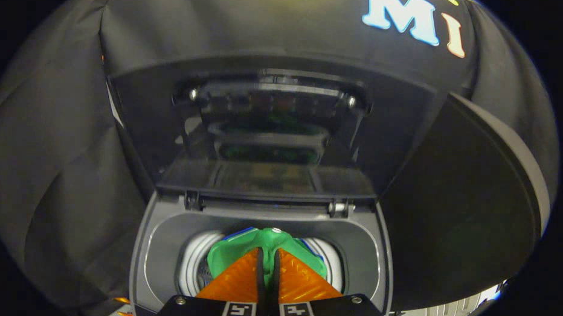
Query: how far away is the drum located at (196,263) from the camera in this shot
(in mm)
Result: 268
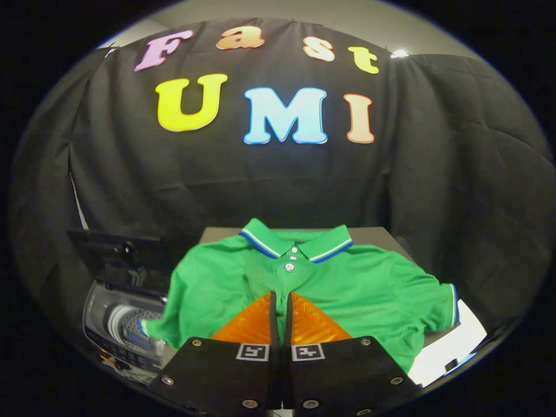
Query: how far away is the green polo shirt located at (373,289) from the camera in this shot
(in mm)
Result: 207
